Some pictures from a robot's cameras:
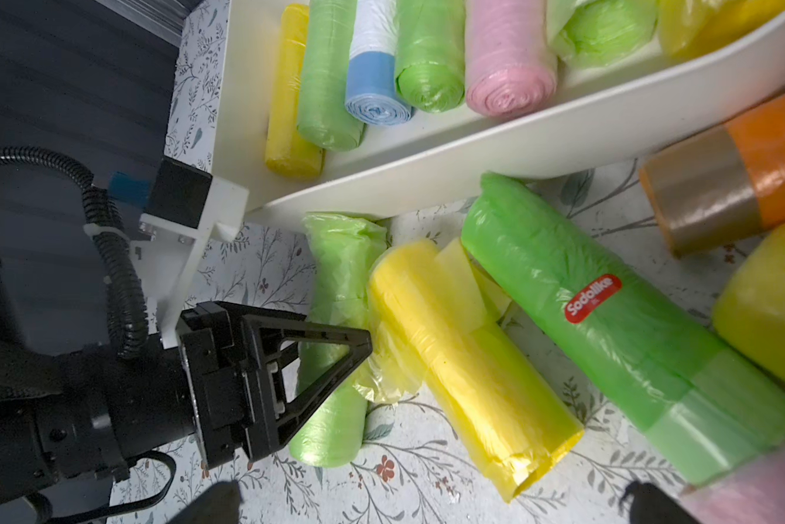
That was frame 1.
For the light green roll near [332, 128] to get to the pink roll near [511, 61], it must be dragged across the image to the right.
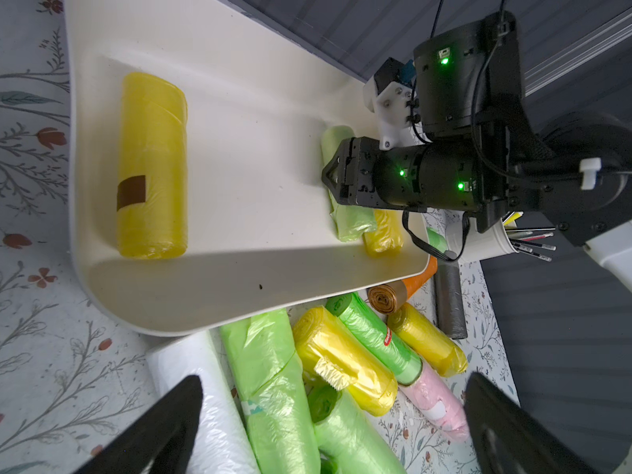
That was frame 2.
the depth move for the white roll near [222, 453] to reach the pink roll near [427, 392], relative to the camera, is farther
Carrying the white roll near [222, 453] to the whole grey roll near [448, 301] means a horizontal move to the right in the frame.
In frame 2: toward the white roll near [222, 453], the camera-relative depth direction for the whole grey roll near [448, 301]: closer
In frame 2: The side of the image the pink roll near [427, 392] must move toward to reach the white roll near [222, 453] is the left.
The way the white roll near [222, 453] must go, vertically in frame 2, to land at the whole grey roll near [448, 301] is up.
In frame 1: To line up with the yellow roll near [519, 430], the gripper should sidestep right.
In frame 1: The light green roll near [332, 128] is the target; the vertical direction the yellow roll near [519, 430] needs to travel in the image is up.
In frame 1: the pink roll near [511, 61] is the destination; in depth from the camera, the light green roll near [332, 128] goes closer
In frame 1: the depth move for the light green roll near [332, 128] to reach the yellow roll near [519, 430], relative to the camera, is closer
